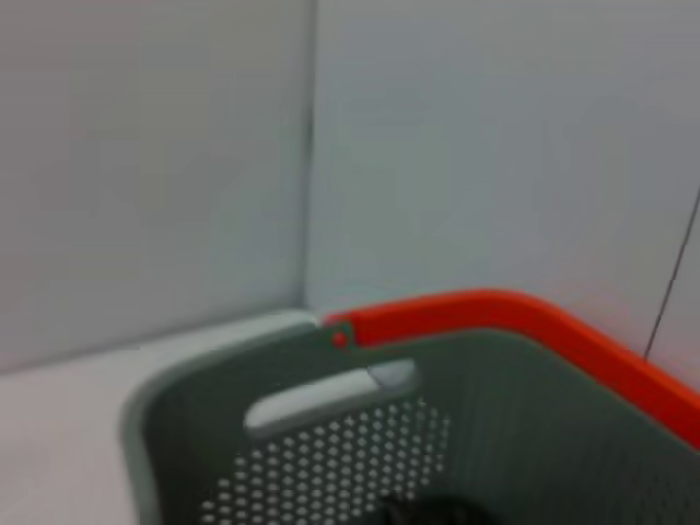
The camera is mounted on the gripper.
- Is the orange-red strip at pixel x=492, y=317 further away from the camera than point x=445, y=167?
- No
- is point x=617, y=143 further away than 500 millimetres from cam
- No
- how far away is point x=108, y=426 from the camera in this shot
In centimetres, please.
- 55.6 centimetres
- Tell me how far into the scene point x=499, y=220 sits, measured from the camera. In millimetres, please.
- 451 millimetres
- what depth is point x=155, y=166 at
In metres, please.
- 0.605 metres
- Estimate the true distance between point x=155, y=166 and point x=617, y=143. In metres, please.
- 0.405 metres
